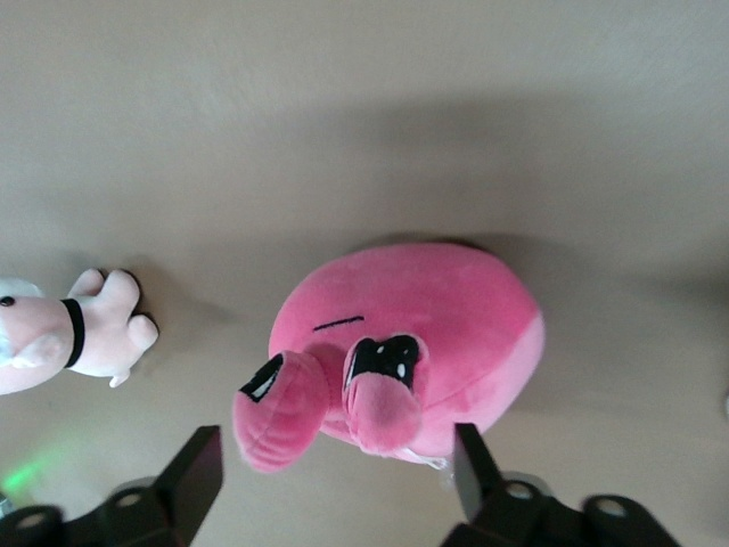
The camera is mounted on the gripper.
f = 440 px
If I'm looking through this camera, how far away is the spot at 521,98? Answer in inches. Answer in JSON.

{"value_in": 11.2}

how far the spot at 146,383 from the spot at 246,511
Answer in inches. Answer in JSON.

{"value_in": 8.5}

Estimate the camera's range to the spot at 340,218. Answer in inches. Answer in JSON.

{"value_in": 14.6}

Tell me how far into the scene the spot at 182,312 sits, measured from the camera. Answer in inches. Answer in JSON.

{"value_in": 19.4}

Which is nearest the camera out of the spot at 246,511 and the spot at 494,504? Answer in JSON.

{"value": "spot at 494,504"}

